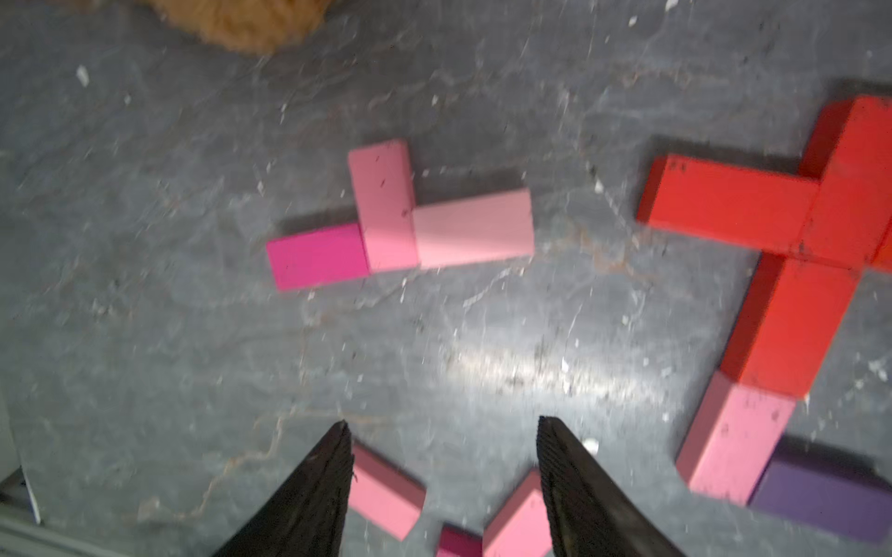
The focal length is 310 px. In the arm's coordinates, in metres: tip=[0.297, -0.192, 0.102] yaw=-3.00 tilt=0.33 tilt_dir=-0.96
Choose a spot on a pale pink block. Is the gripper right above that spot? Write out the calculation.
Pale pink block: at (478, 229)
Spot straight below the gripper: (468, 330)
Gap right in the image ≈ 0.006 m
Gap up in the image ≈ 0.057 m
Image right, in the arm's axes = (cos(yaw), sin(yaw)) = (cos(-3.00), sin(-3.00)) = (-0.990, -0.141)
Image up, in the arm's axes = (-sin(yaw), cos(yaw)) = (0.141, -0.990)
Move = gap right × image right + gap up × image up = 0.006 × (-0.990, -0.141) + 0.057 × (0.141, -0.990) = (0.002, -0.057) m
Target = tip + move = (0.297, -0.192) + (0.002, -0.057) = (0.299, -0.249) m
Distance to move = √(0.002² + (-0.057)²) = 0.057 m
Lined up (within 0.02 m)? 0.057 ≥ 0.02, so no
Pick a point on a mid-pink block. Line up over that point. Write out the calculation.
Mid-pink block: at (741, 418)
Spot straight below the gripper: (468, 330)
Gap right in the image ≈ 0.136 m
Gap up in the image ≈ -0.030 m
Image right, in the arm's axes = (cos(yaw), sin(yaw)) = (cos(-3.00), sin(-3.00)) = (-0.990, -0.141)
Image up, in the arm's axes = (-sin(yaw), cos(yaw)) = (0.141, -0.990)
Move = gap right × image right + gap up × image up = 0.136 × (-0.990, -0.141) + (-0.030) × (0.141, -0.990) = (-0.139, 0.011) m
Target = tip + move = (0.297, -0.192) + (-0.139, 0.011) = (0.158, -0.181) m
Distance to move = √((-0.139)² + 0.011²) = 0.139 m
Already lined up (within 0.02 m)? 0.139 ≥ 0.02, so no
